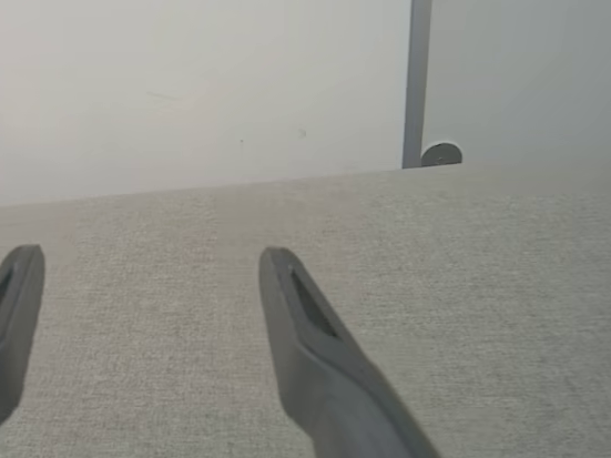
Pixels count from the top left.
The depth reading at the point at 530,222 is 0.36 m.
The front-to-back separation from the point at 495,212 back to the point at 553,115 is 0.29 m.
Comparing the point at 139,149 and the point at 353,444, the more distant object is the point at 139,149.
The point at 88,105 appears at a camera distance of 0.54 m.
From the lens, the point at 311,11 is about 0.53 m away.
